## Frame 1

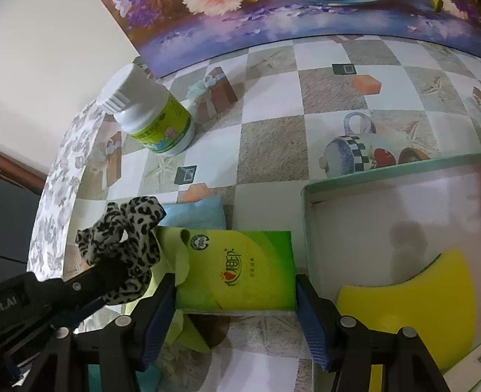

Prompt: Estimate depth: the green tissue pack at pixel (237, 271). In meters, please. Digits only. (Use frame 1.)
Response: 0.109

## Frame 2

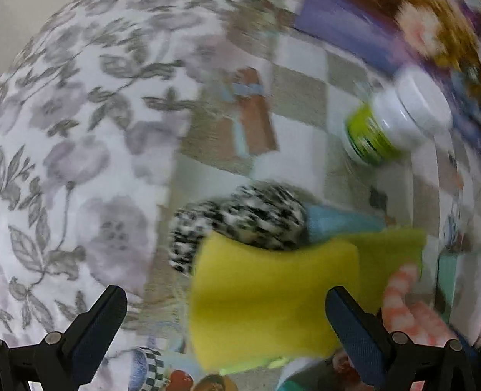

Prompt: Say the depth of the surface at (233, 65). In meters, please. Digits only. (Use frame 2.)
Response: 0.201

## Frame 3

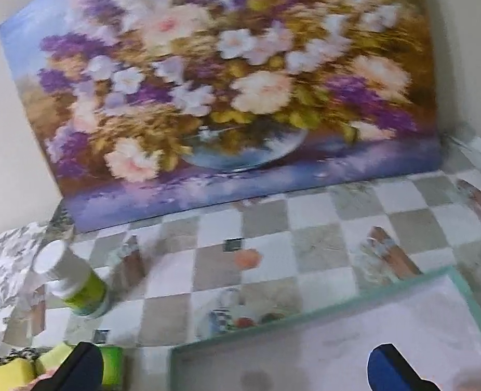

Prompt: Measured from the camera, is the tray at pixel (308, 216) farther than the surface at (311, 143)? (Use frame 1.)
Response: no

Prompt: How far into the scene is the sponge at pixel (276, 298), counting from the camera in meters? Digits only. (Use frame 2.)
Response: 0.108

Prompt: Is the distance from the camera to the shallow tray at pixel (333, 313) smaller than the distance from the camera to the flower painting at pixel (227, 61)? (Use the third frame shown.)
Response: yes

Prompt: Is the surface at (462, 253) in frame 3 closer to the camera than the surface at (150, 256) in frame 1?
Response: no

